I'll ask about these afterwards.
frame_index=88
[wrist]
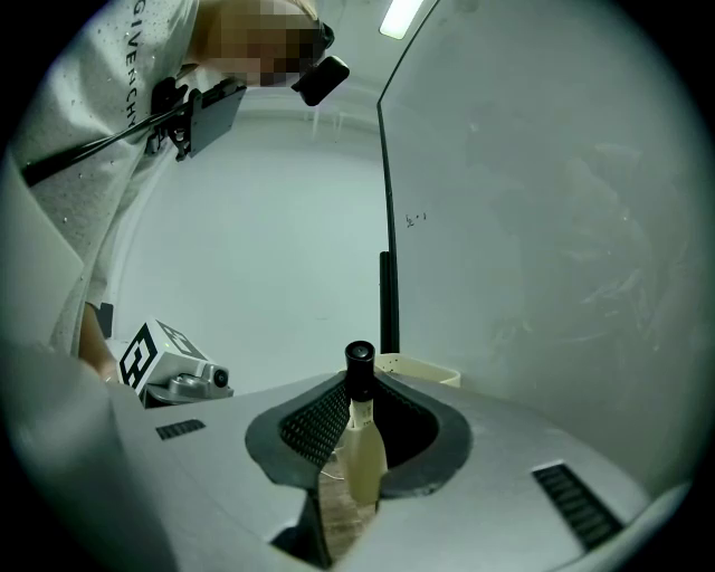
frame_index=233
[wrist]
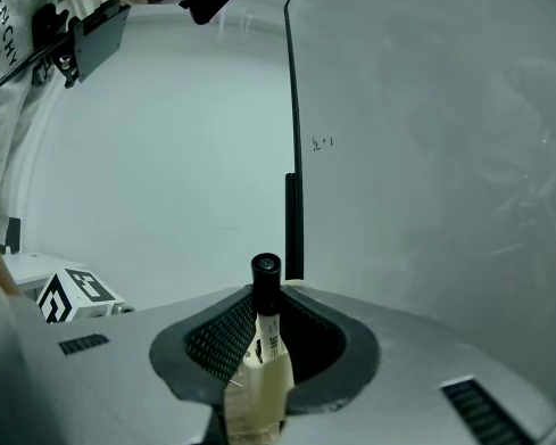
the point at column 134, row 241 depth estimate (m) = 0.972
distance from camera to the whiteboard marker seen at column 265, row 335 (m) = 0.123
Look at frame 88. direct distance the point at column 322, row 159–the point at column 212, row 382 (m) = 1.890
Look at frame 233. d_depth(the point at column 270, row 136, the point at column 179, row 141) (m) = 0.220
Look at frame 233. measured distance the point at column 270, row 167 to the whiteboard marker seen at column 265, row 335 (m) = 1.248
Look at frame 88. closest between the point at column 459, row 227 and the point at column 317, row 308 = point at column 459, row 227
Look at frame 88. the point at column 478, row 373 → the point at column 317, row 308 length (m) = 1.127
